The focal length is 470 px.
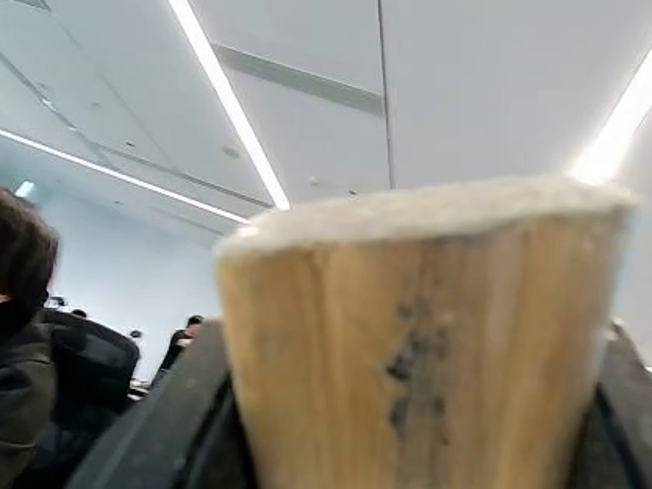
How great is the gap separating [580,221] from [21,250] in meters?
1.046

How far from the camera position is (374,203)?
0.062 m

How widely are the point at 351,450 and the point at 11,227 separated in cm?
102.7

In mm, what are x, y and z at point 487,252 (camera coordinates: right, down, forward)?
(19, 1, 53)

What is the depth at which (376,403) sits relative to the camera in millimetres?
60

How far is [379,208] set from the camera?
2.36 inches

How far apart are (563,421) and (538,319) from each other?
0.051ft

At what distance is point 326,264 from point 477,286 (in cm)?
1.8

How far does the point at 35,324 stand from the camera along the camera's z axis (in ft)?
3.175

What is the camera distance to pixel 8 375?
901 millimetres

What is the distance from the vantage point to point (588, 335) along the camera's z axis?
5.6 cm

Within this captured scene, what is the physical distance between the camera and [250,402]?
63 mm

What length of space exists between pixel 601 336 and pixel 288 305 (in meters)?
0.040

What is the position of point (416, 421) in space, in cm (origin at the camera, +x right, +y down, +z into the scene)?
(1.2, 2.3, 6.0)

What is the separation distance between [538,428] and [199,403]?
4.4cm

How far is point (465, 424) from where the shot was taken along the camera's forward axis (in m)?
0.059

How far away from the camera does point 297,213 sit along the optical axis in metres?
0.062

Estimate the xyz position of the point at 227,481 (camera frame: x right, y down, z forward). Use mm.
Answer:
(-12, 30, 63)
